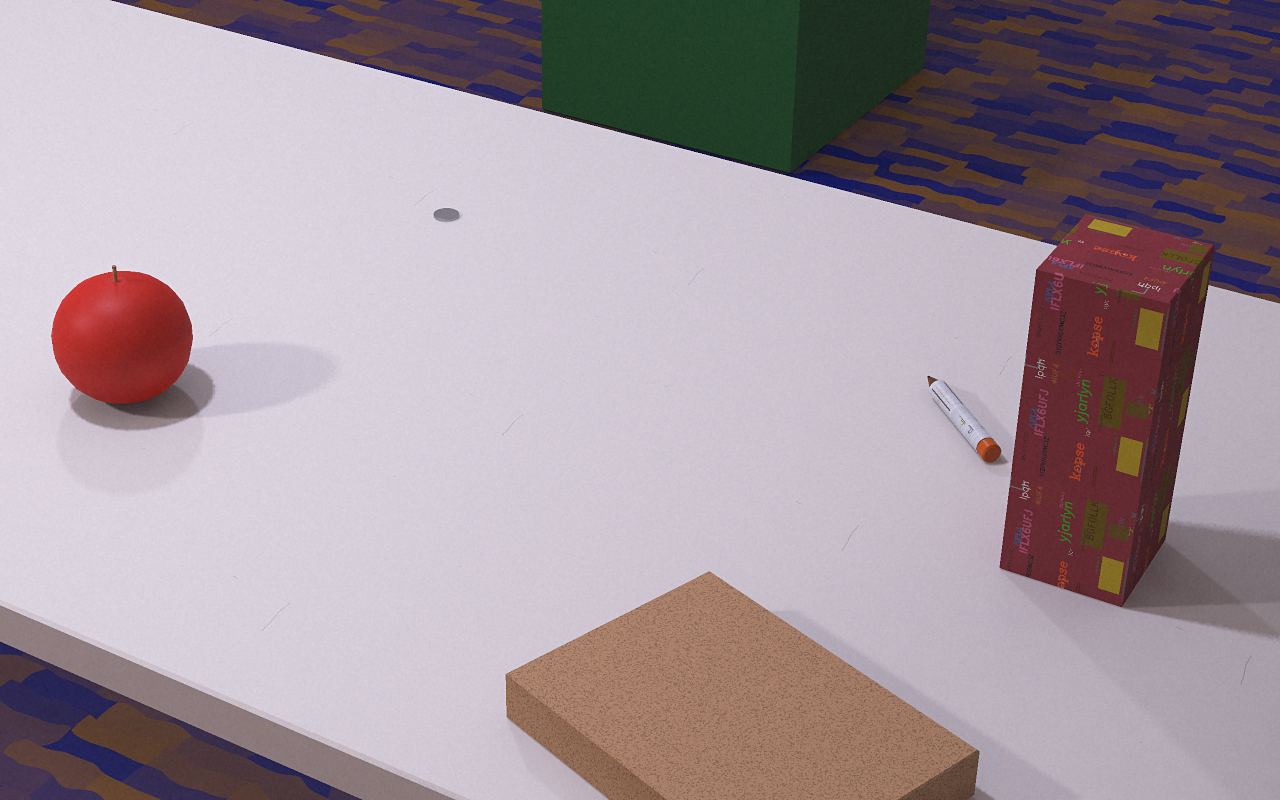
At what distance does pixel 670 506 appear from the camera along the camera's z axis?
1254 mm

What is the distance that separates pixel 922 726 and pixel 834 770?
55 millimetres

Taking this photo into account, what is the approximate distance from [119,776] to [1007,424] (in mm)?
1053

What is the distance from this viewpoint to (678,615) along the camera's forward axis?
111.7cm

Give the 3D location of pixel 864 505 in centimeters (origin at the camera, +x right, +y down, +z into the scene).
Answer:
(12.9, 6.0, 125.8)

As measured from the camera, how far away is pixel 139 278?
4.331ft

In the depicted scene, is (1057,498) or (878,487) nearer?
(1057,498)

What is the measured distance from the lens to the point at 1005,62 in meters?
3.560

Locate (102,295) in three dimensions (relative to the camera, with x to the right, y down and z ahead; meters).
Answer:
(-0.319, -0.062, 1.301)

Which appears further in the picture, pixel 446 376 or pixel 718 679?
pixel 446 376

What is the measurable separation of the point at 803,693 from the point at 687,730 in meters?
0.064

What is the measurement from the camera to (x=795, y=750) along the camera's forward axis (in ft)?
3.375

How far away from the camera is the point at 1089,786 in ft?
3.456

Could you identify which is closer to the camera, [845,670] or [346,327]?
[845,670]

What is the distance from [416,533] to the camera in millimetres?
1226

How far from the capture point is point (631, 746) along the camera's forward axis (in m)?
1.029

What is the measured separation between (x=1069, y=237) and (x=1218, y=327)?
0.345 m

